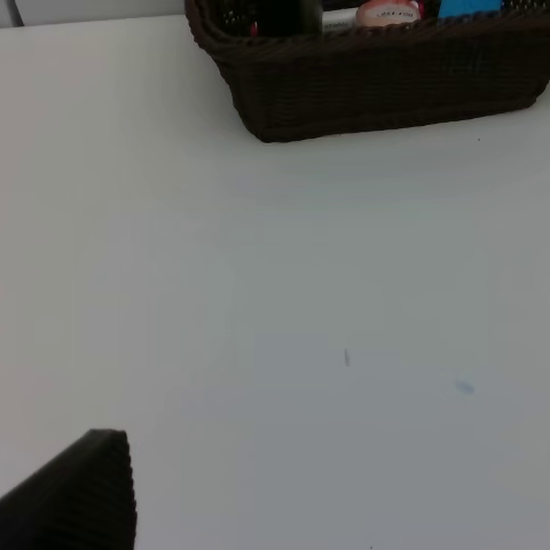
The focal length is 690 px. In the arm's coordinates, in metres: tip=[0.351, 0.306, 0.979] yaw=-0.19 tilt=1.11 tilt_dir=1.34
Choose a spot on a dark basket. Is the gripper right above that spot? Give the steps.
Dark basket: at (397, 80)
Spot straight below the gripper: below the image
Gap right in the image: about 0.056 m
Gap up in the image: about 0.361 m
Image right, in the arm's axes = (cos(yaw), sin(yaw)) = (cos(-0.19), sin(-0.19)) = (0.982, -0.189)
Image up, in the arm's axes = (-sin(yaw), cos(yaw)) = (0.189, 0.982)
Move = gap right * image right + gap up * image up = 0.056 * (0.982, -0.189) + 0.361 * (0.189, 0.982) = (0.123, 0.344) m
Target = tip + move = (0.351, 0.306) + (0.123, 0.344) = (0.474, 0.650) m
Distance to move = sqrt(0.123^2 + 0.344^2) = 0.365 m
Lined up (within 0.02 m)? 0.365 >= 0.02, so no
